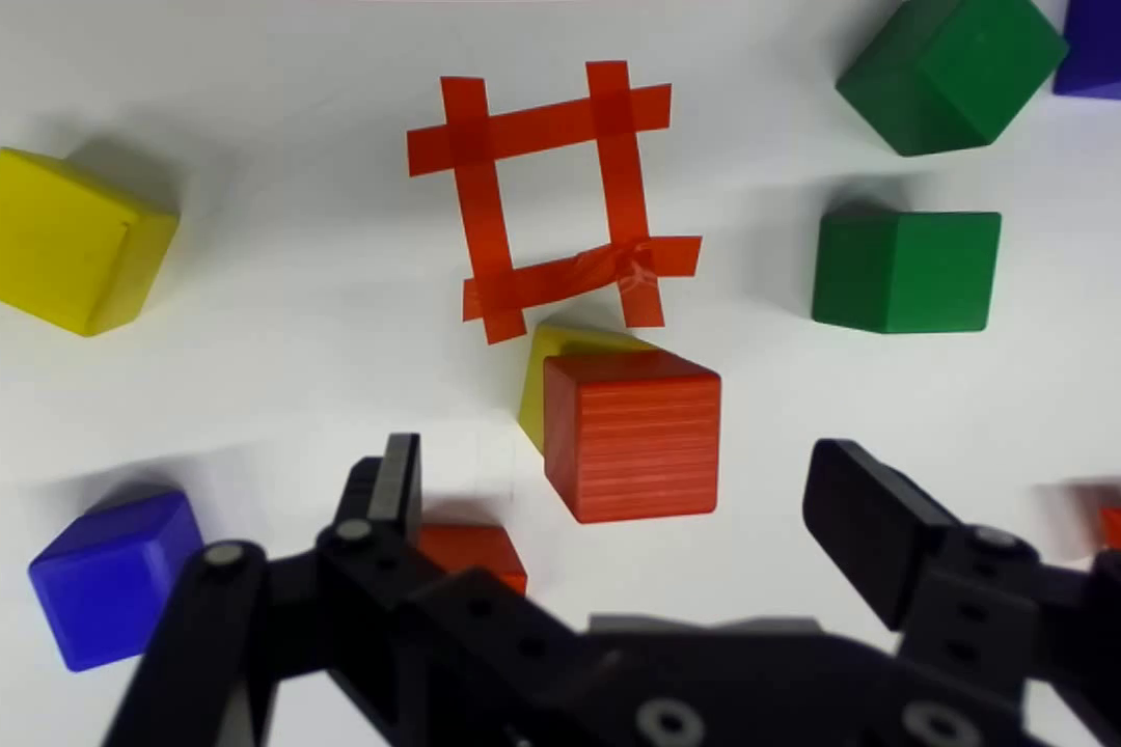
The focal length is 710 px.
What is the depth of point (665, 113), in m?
0.314
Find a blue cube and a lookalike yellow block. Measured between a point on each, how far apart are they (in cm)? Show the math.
Blue cube: pixel (106, 569), depth ≈ 26.4 cm
Lookalike yellow block: pixel (64, 242), depth ≈ 24.4 cm
Offset across the image ≈ 11.8 cm
Depth offset = 26.4 - 24.4 = 2.0 cm
Straight-line distance = √(offset across the image² + depth offset²) = √(11.8² + 2.0²) = 12.0 cm
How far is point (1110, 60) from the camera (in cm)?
31.3
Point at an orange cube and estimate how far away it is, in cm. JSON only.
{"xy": [632, 408], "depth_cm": 22.8}
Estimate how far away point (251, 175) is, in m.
0.295
